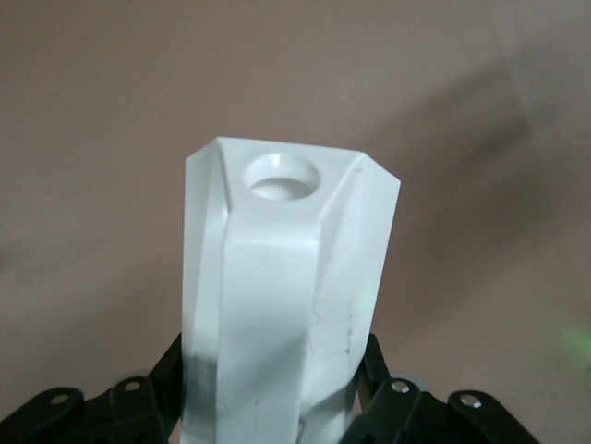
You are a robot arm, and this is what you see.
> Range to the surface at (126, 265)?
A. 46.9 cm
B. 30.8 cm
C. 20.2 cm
A
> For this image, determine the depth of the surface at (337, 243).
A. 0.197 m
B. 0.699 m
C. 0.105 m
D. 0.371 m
C
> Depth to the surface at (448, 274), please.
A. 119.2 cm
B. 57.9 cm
B
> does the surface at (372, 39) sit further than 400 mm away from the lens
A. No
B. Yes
B
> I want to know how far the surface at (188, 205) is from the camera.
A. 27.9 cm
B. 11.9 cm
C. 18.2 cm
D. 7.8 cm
B
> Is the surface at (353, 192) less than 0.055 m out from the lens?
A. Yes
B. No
B
